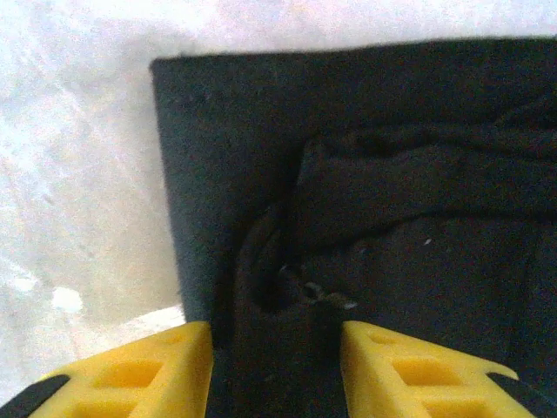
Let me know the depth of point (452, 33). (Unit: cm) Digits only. 10.5
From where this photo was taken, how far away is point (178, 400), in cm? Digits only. 6.2
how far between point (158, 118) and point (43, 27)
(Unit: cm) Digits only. 2.8
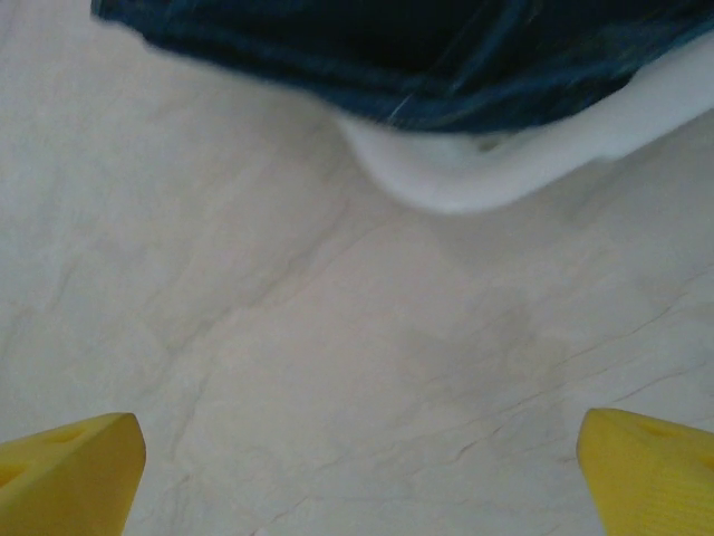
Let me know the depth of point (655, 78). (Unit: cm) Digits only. 12.7
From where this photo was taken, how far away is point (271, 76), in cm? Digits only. 14.8
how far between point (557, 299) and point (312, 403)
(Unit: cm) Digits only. 14.6
